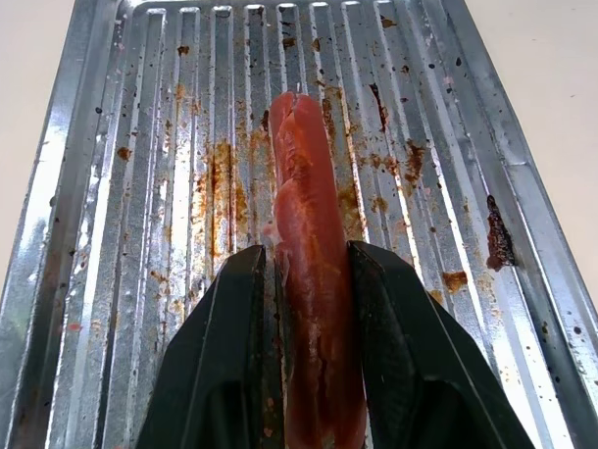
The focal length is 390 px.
The spot at pixel [102, 143] is at a depth of 0.122 m.
The distance from the camera to the spot at pixel [148, 43] comes out to 0.142 m.
Measured point to point, the reddish-brown sausage at [309, 244] and the spot at pixel [149, 265] are 0.051 m apart.
Depth-wise, of the spot at pixel [111, 234] and the reddish-brown sausage at [309, 244], the nearer is the reddish-brown sausage at [309, 244].
From where the picture was taken, the spot at pixel [475, 38] is about 0.141 m away.
For the spot at pixel [149, 265] versus the spot at pixel [411, 326], closer to the camera is the spot at pixel [411, 326].
